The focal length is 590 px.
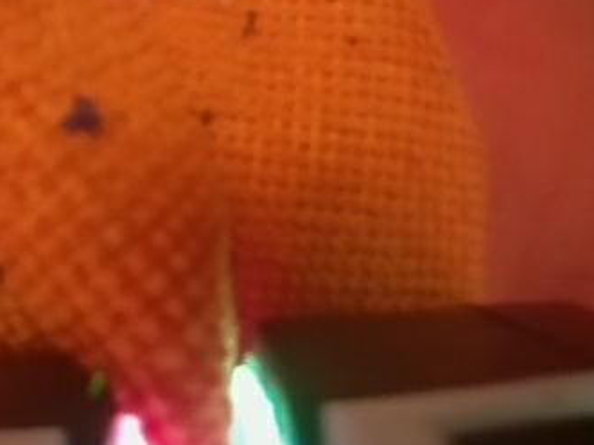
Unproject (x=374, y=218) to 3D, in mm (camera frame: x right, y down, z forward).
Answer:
(9, -1, 74)

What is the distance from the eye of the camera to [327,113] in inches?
2.84

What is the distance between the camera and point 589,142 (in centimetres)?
8.3

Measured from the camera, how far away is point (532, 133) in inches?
3.24

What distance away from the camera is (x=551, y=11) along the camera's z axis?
0.273 feet

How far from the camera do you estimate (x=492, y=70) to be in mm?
82

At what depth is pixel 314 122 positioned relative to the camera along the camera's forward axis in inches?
2.83

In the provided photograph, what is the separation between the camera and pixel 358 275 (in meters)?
0.075

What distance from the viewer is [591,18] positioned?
0.084m

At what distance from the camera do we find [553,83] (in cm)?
8.3
